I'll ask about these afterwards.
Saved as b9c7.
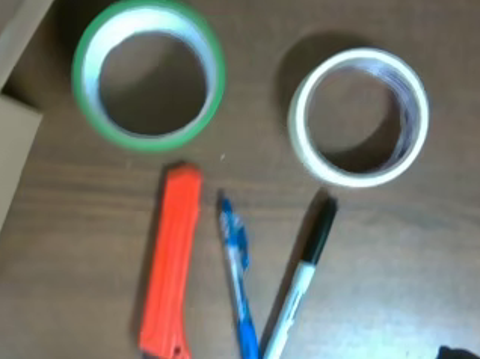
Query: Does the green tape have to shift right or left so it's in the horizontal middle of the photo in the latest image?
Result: right
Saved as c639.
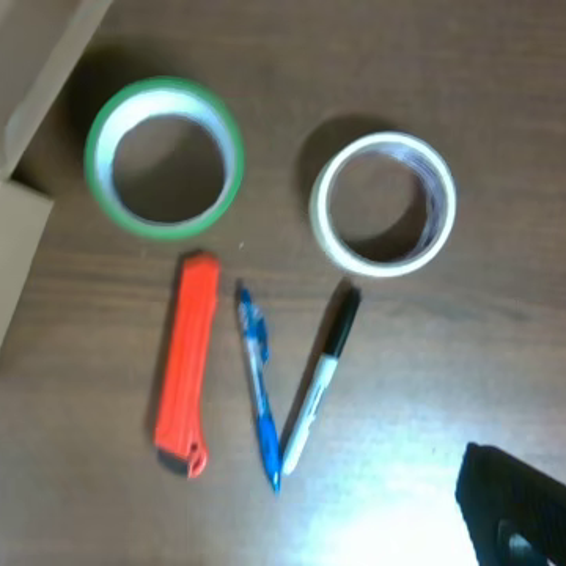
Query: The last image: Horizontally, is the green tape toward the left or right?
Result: left
